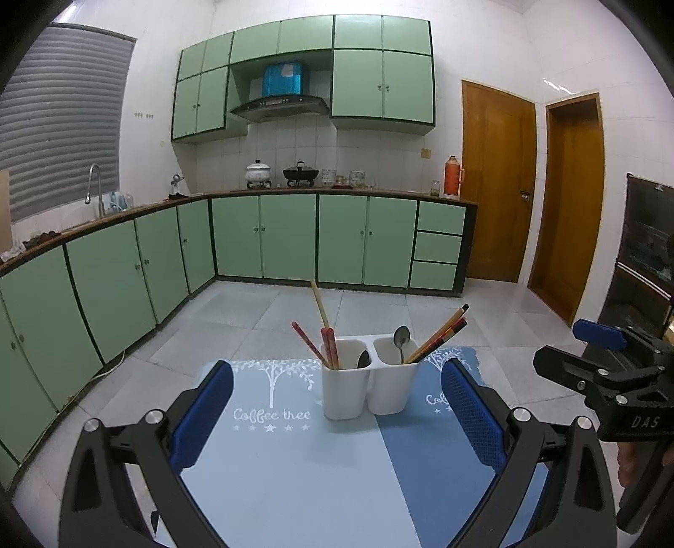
camera to point column 495, row 370 distance pls
a) 56 cm
b) 118 cm
-> b) 118 cm
camera to point column 202, row 262 distance pls
a) 194 cm
b) 895 cm
c) 323 cm
d) 538 cm
-> a) 194 cm
camera to point column 238, row 199 distance pls
a) 189 cm
b) 63 cm
c) 109 cm
d) 328 cm
-> a) 189 cm
camera to point column 539, row 215 distance pls
a) 429 cm
b) 292 cm
c) 199 cm
d) 135 cm
-> c) 199 cm
